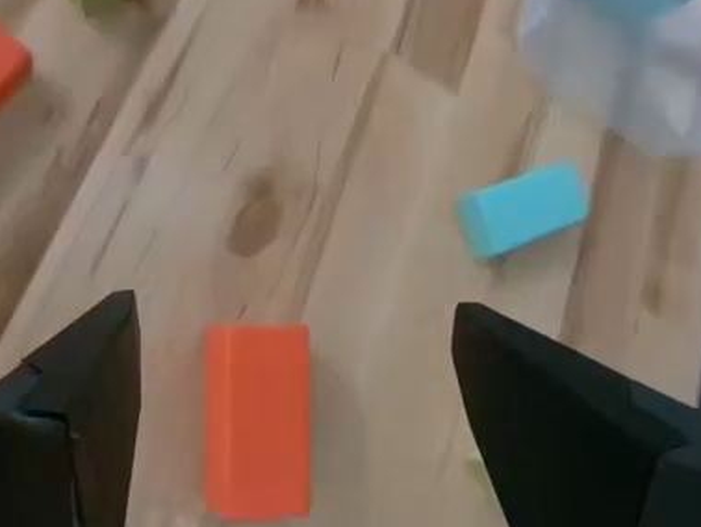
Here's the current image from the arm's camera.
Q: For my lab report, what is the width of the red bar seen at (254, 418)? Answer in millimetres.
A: 37mm.
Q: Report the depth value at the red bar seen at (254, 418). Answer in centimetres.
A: 19.5cm.
